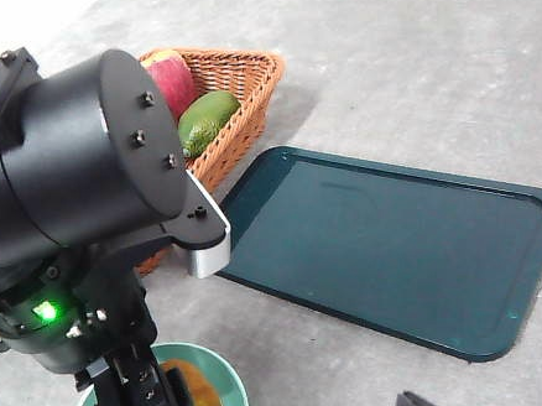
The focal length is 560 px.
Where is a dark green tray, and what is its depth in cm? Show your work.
Position in the image: (389, 249)
Opposite edges: (233, 186), (541, 286)
Apparent span = sqrt((541 - 233)^2 + (286 - 186)^2) = 324 px
Physical span: about 27.0 cm
Distance from the camera = focal length * physical span / apparent span = 560 * 27.0 / 324 = 46.7 cm
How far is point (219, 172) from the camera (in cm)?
53.6
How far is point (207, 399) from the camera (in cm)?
32.6
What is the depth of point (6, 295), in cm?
24.1
